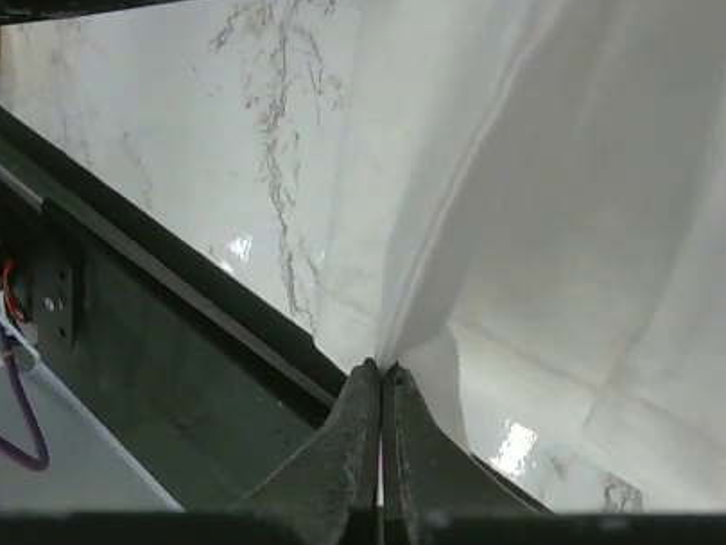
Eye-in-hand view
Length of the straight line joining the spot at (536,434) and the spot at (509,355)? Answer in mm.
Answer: approximately 27 mm
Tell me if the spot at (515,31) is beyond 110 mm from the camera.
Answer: yes
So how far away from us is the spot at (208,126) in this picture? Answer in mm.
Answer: approximately 297 mm
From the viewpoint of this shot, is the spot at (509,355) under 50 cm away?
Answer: yes
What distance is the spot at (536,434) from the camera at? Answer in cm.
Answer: approximately 22.1 cm
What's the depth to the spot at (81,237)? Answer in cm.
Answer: approximately 39.6 cm
